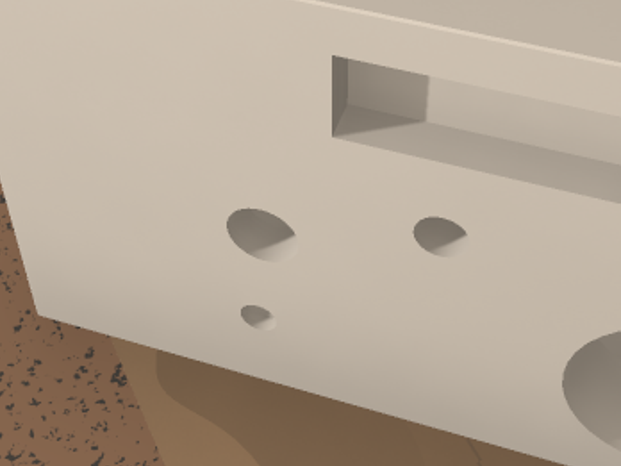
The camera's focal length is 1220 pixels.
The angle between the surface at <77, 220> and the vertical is 0°.
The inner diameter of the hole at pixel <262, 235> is 1.6 cm.
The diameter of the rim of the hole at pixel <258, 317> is 0.9 cm.
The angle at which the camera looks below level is 49°.
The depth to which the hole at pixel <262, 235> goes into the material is 1.0 cm.
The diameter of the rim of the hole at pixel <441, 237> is 1.1 cm.
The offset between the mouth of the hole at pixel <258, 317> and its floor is 0.4 cm.
